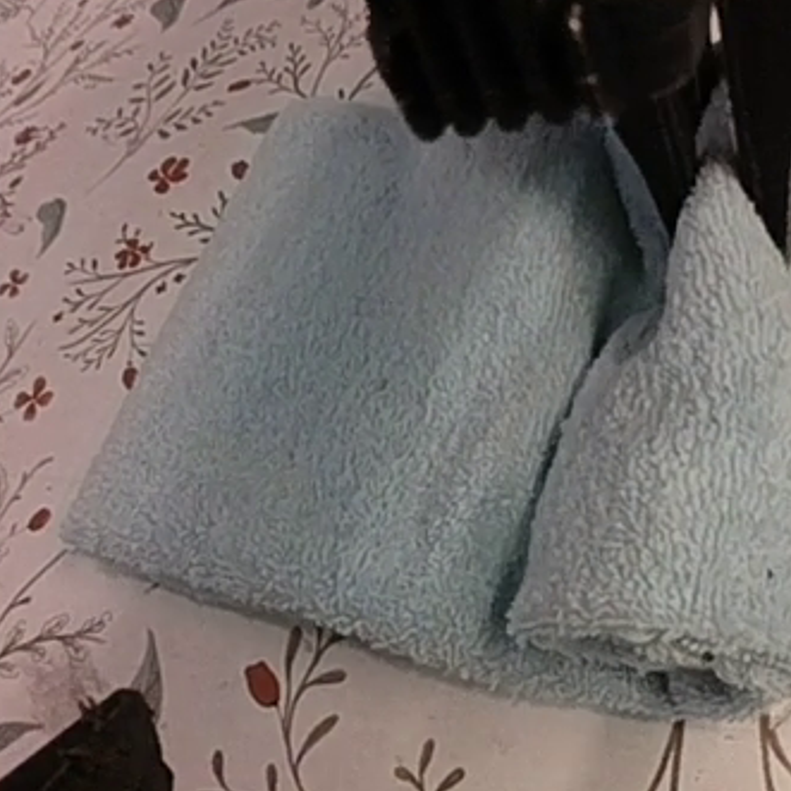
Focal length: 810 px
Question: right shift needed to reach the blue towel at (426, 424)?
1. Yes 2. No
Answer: 2

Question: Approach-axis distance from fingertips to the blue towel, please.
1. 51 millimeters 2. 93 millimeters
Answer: 2

